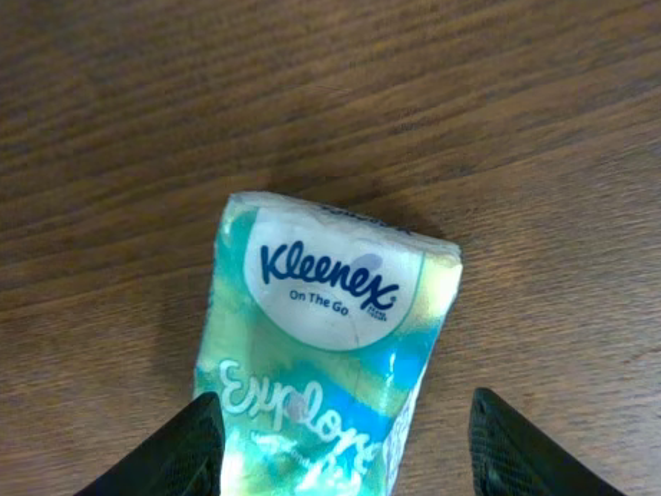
Input: What distance is point (562,242) from the camera at? Report lengths in centimetres.
Output: 11.3cm
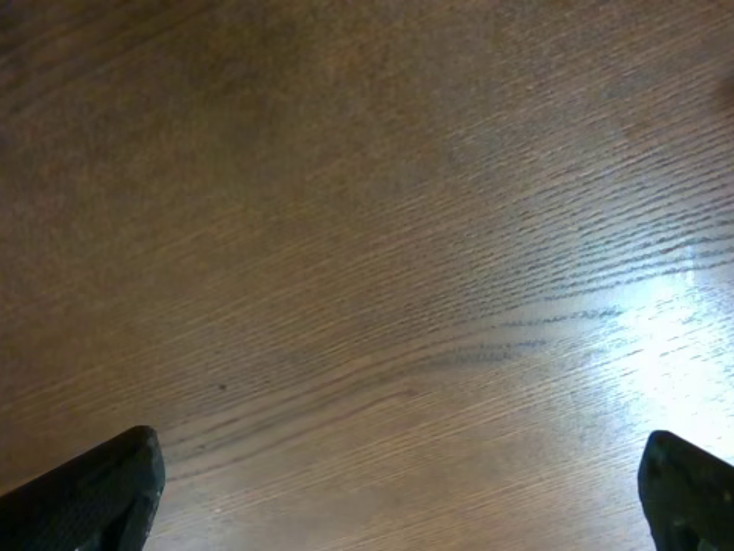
Input: What distance is point (721,380) from the camera at? Report lengths in centimetres.
Output: 21.5cm
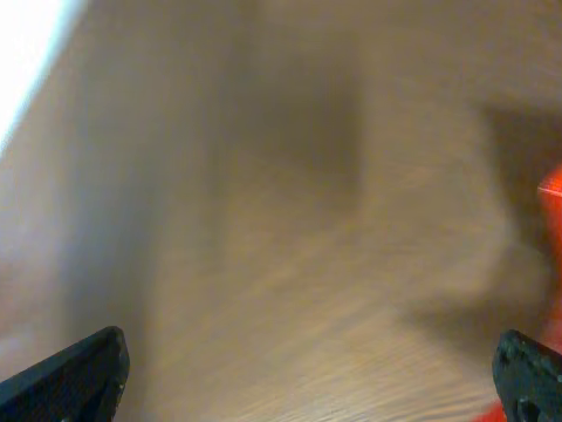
Input: What distance is point (393,58) from the camera at? Report lengths in centimetres.
Output: 19.5cm
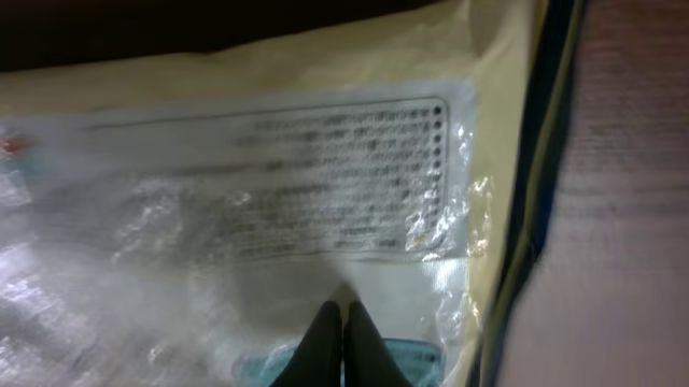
Input: What distance is point (675,273) from the camera at? Report lengths in centimetres.
Output: 13.6cm
